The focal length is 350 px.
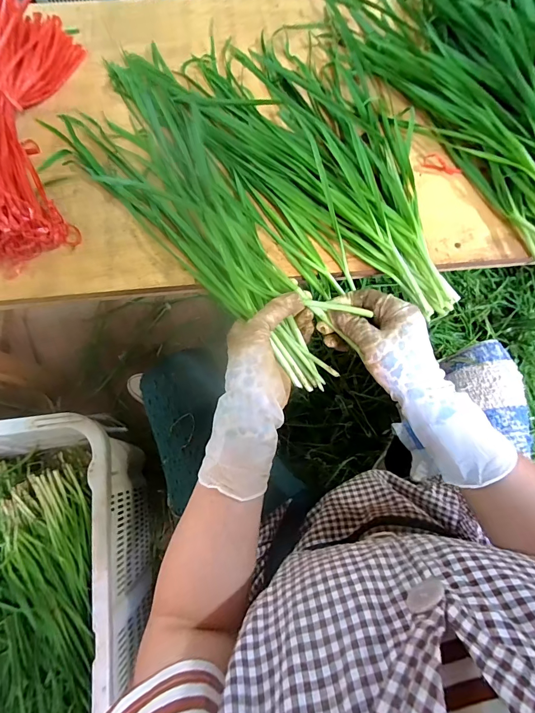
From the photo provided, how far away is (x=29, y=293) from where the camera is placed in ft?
1.24

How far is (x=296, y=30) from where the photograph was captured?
0.48 meters

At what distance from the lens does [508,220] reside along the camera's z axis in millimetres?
404

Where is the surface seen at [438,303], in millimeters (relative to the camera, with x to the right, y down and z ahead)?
(172, -53, 355)

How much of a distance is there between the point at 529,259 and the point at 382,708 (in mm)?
433

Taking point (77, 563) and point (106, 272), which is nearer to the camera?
point (106, 272)

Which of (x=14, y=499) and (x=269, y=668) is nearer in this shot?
(x=269, y=668)

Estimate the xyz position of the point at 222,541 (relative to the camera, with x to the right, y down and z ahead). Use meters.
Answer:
(-0.039, 0.160, 0.305)

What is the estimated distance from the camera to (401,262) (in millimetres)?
365

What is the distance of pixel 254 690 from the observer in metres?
0.20

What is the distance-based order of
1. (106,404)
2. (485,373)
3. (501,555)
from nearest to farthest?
1. (501,555)
2. (485,373)
3. (106,404)

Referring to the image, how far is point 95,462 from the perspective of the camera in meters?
0.57

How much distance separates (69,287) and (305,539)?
0.39 metres

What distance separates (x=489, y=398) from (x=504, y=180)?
0.29 metres

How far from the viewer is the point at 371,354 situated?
303mm

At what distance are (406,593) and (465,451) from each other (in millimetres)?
123

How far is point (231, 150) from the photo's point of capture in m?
0.42

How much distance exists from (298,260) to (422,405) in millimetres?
201

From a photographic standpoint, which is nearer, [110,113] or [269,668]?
[269,668]

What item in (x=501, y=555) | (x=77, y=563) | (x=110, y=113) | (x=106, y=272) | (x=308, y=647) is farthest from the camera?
(x=77, y=563)

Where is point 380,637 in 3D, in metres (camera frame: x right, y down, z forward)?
(0.066, 0.165, 0.207)

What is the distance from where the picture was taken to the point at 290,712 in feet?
0.60

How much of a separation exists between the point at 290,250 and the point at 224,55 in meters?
0.30
